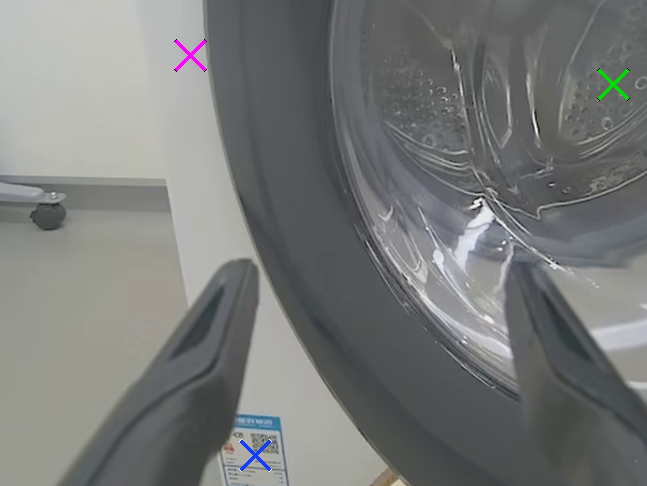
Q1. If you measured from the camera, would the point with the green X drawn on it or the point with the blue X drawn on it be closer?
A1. The point with the green X drawn on it

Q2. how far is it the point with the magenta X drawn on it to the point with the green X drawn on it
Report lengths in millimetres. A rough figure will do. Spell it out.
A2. Two hundred ninety-seven millimetres

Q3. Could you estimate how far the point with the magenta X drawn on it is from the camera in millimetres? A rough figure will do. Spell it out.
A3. Four hundred thirty-six millimetres

